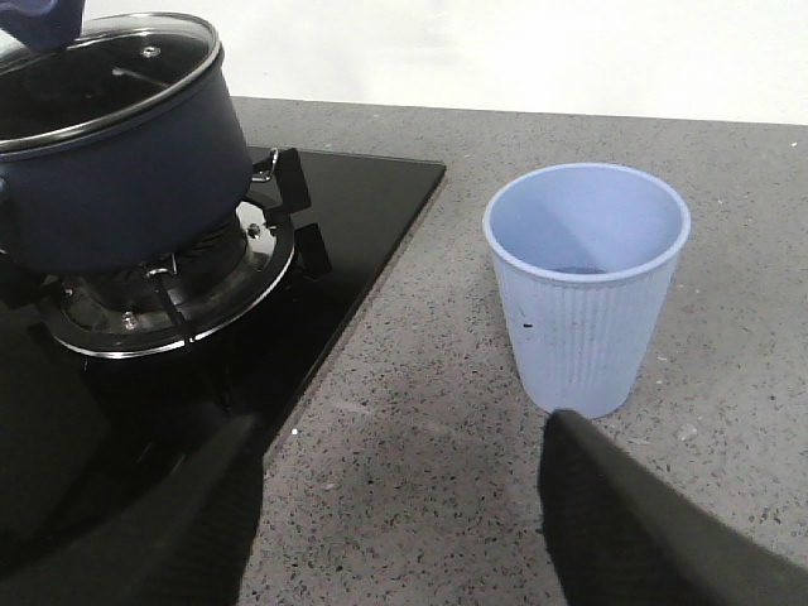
Measured against the claw, the pale blue ribbed cup at (587, 239) lies right.
In the gripper's forward direction, the gap from the tips to the pale blue ribbed cup at (587, 239) measures 19.5 centimeters.
